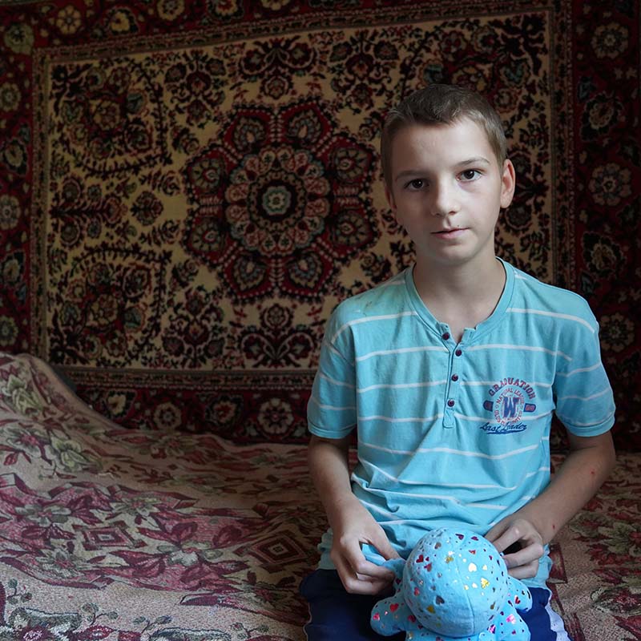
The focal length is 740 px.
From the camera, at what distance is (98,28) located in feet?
8.99

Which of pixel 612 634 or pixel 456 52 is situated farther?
pixel 456 52

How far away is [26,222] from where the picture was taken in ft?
9.25

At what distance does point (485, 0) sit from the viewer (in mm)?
2348

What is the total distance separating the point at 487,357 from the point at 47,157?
220cm

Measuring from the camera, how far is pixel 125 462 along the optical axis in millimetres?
2111

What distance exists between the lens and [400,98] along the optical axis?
95.7 inches

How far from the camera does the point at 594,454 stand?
119 cm

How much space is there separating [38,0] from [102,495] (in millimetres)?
1999

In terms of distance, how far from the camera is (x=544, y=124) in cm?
230

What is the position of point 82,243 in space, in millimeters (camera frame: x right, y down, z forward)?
(-880, -284, 2750)

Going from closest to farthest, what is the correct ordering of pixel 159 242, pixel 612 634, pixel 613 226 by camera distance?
pixel 612 634 → pixel 613 226 → pixel 159 242

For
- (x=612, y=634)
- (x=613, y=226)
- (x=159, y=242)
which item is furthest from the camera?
(x=159, y=242)

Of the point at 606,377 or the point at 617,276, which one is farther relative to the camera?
the point at 617,276

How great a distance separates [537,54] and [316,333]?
1.13 meters

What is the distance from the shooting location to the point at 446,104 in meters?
1.10

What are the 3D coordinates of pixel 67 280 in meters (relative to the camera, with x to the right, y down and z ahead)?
(-0.94, -0.15, 2.77)

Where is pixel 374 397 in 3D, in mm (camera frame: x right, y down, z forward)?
(86, 122, 1175)

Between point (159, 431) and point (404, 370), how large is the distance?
1586mm

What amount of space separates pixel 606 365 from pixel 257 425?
1.15 m

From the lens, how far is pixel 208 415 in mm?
2607

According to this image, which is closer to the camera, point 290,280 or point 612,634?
point 612,634

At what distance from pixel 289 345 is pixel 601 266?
1.03 m
